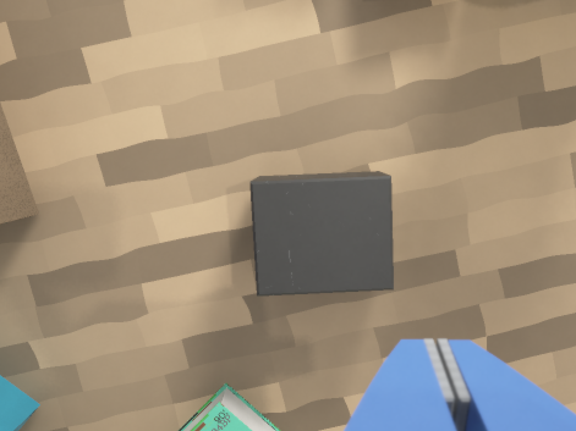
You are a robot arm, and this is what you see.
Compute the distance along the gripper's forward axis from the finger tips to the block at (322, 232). 11.3 cm.
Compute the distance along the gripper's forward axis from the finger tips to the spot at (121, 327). 14.0 cm.
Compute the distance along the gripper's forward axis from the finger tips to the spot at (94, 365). 13.4 cm.
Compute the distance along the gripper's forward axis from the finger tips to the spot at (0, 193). 13.1 cm.
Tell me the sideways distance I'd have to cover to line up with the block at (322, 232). Left: 2.3 cm.
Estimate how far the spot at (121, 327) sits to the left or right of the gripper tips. Left: 13.0 cm.
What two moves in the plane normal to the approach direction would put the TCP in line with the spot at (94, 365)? Left: 14.5 cm, down: 10.4 cm.
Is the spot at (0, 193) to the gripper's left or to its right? Left.
